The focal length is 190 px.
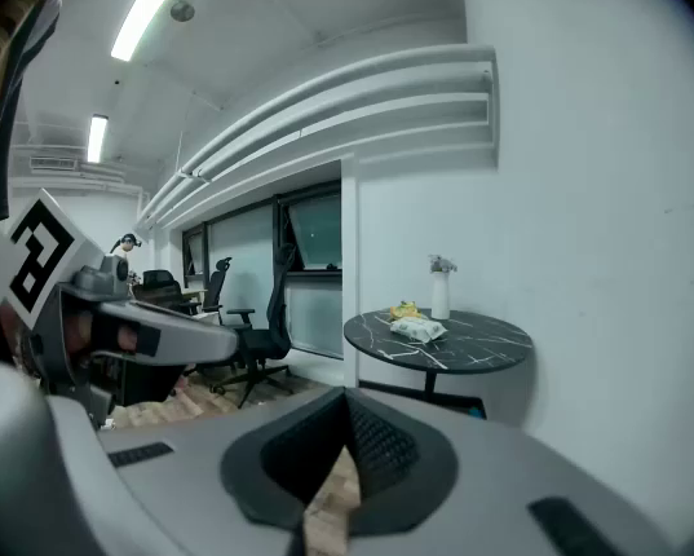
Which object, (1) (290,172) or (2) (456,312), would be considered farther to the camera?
(1) (290,172)

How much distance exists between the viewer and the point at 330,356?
189.4 cm

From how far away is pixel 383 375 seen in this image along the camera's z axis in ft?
4.361

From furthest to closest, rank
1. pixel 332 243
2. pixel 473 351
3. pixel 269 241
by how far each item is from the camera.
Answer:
pixel 269 241, pixel 332 243, pixel 473 351

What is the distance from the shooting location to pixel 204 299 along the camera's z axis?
209.6cm

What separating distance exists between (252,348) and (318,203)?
1492 mm

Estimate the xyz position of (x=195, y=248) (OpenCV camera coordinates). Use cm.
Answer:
(-267.0, -55.8, 295.8)

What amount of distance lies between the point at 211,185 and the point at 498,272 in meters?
2.888

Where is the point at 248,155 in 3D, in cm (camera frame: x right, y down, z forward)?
(-87.4, -110.4, 150.5)

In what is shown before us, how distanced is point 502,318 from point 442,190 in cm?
87.8

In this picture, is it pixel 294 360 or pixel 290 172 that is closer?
pixel 290 172

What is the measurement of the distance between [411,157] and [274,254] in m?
1.573

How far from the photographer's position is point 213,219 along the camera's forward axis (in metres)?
2.577

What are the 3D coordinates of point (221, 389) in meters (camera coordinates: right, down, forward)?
(-1.020, 0.880, 1.261)

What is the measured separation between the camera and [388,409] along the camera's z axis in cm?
7.7

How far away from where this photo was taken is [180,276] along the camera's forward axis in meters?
3.009

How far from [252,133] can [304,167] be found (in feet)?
1.716

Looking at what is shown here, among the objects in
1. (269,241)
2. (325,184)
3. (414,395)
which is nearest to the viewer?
(414,395)

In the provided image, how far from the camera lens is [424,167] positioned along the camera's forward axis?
1.169 metres

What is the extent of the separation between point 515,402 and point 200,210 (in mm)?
3530

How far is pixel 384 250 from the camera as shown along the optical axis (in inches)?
51.63

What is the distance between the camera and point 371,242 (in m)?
1.347

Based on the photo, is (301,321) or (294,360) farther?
(301,321)
